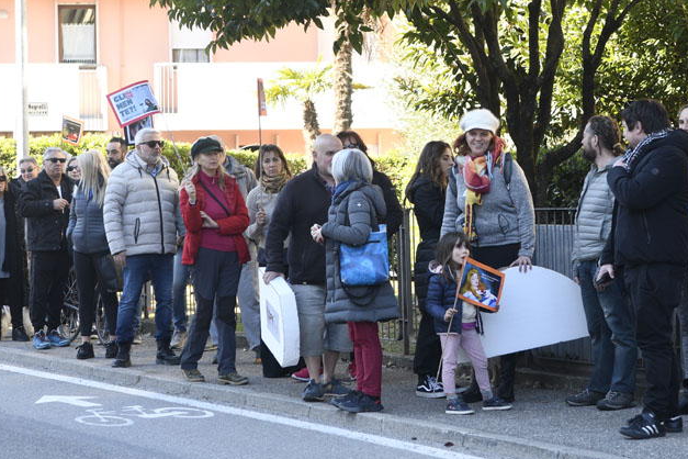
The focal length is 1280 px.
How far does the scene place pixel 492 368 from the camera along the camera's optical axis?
31.3 ft

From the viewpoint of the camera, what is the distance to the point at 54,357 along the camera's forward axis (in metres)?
12.1

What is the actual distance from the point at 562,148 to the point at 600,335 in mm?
3315

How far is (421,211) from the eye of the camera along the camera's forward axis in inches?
377

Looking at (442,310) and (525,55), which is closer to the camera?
(442,310)

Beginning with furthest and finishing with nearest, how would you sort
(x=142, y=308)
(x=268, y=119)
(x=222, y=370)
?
(x=268, y=119) > (x=142, y=308) > (x=222, y=370)

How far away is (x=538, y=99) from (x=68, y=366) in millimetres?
5663

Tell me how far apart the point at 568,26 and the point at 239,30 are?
16.5ft

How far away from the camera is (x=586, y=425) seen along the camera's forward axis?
26.5 ft

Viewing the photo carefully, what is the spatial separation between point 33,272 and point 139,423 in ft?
15.5

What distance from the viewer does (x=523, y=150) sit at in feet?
40.4

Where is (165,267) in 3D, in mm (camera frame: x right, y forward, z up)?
(-1592, 11421, -337)

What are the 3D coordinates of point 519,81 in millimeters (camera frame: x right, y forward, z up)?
(1756, 12705, 1476)

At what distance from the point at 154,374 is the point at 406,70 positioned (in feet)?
56.1

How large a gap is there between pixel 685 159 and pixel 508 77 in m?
5.11

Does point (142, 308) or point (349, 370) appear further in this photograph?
point (142, 308)

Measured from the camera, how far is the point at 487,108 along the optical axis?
501 inches

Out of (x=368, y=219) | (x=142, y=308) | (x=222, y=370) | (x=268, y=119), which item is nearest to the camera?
(x=368, y=219)

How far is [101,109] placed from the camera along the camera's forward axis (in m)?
33.0

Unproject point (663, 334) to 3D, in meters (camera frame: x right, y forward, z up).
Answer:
(1.91, 7.61, -0.63)

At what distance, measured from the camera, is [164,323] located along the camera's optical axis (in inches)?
455

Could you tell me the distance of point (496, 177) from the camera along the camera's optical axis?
9.02 meters
